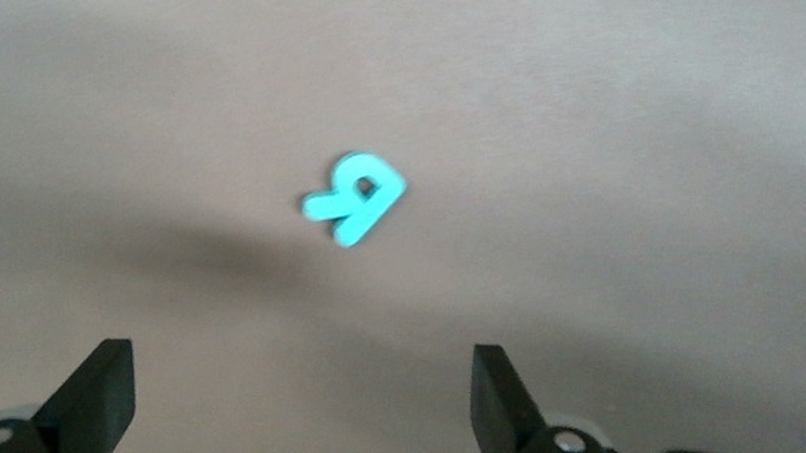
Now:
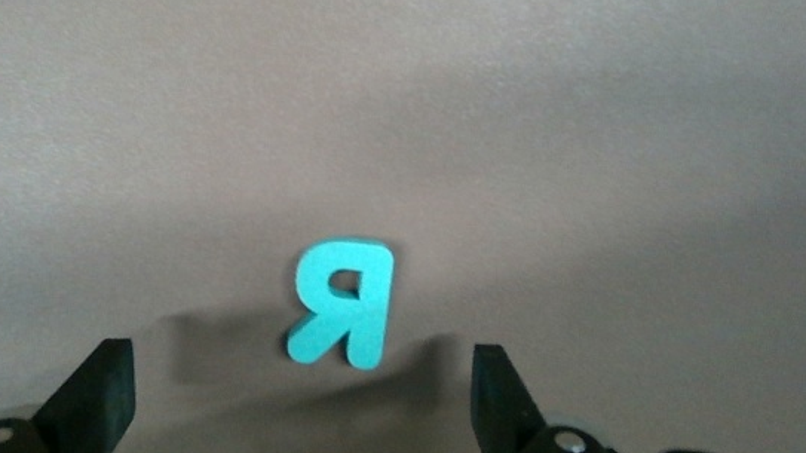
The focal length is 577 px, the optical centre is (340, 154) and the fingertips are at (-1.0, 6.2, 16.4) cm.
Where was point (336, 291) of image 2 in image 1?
[354, 188]
